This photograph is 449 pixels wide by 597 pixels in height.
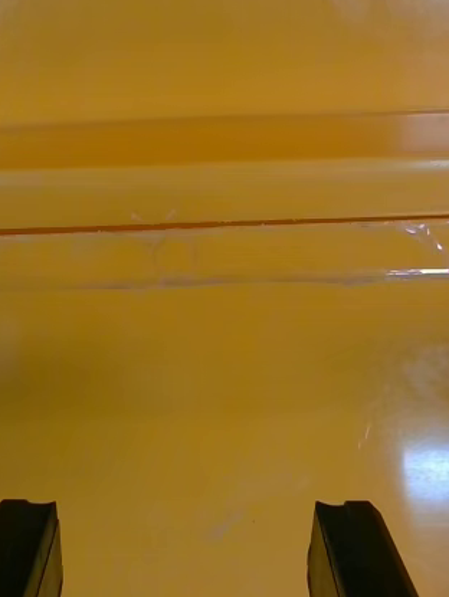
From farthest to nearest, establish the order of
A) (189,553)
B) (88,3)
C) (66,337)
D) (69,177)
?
(189,553)
(66,337)
(88,3)
(69,177)

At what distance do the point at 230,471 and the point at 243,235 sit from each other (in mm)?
141

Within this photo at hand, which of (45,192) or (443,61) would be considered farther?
(443,61)

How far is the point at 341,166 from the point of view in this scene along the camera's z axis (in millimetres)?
134

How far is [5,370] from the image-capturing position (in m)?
0.23

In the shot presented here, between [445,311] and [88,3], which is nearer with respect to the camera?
[88,3]

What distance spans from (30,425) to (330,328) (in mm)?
129

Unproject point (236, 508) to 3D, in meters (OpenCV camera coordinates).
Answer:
(0.005, 0.090, 0.256)

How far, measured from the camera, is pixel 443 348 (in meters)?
0.23

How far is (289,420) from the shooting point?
24.0 centimetres

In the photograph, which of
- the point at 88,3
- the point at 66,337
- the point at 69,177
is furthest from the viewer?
the point at 66,337

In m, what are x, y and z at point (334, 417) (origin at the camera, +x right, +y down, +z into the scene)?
(0.044, 0.048, 0.240)

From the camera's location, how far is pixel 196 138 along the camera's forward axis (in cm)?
16.9

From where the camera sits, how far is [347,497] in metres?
0.26

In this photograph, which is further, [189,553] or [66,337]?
[189,553]

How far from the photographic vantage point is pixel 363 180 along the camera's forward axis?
0.443ft

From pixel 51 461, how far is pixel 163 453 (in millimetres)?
48

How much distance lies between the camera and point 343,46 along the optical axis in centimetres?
18.5

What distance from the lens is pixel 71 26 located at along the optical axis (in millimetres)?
180

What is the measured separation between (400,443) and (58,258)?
170 millimetres

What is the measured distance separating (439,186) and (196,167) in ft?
0.19

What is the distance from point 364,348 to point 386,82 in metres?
0.10

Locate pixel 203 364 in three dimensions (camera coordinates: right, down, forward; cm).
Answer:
(-0.9, 2.6, 22.9)
